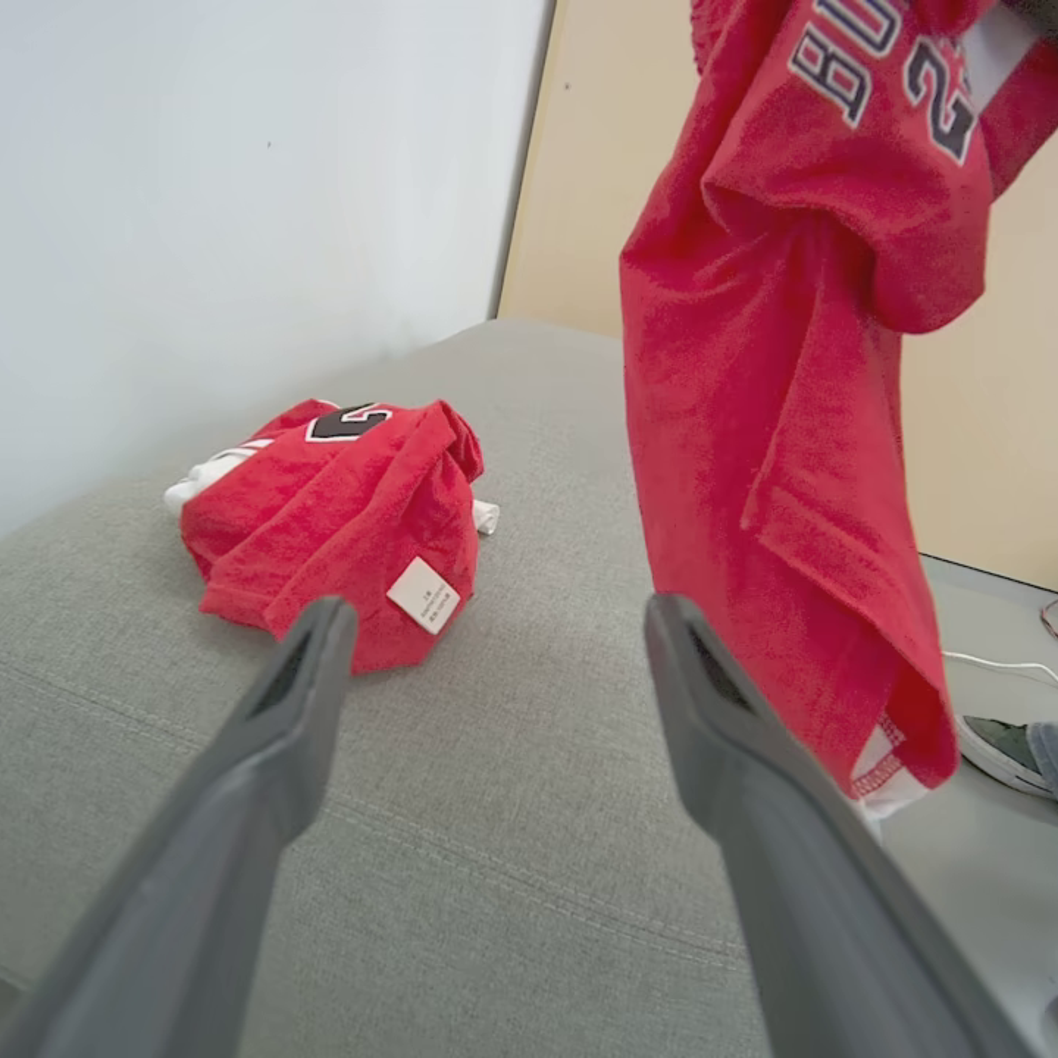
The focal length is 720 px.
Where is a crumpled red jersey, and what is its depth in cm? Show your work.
Position in the image: (341, 506)
Endpoints: (181, 535), (478, 538)
Span in pixels = √((478 - 181)² + (538 - 535)²) = 297 px
Actual span ≈ 15.4 cm
Depth = focal length · actual span / span in pixels = 720 · 15.4 / 297 = 37.3 cm
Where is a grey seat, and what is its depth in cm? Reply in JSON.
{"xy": [451, 838], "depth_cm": 30.9}
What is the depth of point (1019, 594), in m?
1.387
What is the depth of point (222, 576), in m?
0.349
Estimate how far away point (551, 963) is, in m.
0.291
